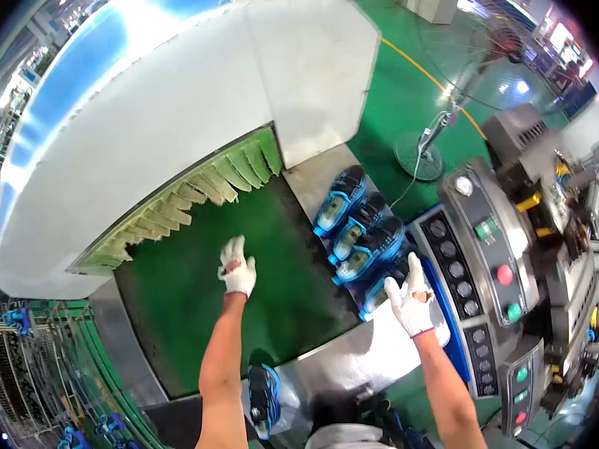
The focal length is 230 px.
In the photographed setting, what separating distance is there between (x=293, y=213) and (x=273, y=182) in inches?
4.81

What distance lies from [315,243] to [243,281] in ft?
0.834

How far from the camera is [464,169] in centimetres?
43.1

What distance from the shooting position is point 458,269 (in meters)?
0.644

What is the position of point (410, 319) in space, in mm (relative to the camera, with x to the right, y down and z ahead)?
(221, 185, 387)

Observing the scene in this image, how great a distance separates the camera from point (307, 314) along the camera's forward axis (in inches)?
25.15

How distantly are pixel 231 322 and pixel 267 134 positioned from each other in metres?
0.440

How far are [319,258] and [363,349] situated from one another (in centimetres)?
53.7

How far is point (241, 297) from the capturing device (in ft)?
1.678

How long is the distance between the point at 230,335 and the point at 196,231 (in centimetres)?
45.7

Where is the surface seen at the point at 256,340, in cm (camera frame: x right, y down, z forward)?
(-13.6, 37.5, 66.7)

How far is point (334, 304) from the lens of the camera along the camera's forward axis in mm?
645

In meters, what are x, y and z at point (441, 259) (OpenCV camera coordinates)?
(0.502, 0.118, 0.697)

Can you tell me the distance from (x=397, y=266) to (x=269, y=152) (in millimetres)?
464

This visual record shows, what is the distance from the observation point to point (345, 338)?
874 millimetres

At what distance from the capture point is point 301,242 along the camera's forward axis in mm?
698

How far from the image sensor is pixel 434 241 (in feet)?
2.315

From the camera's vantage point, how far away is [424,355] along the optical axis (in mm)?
353
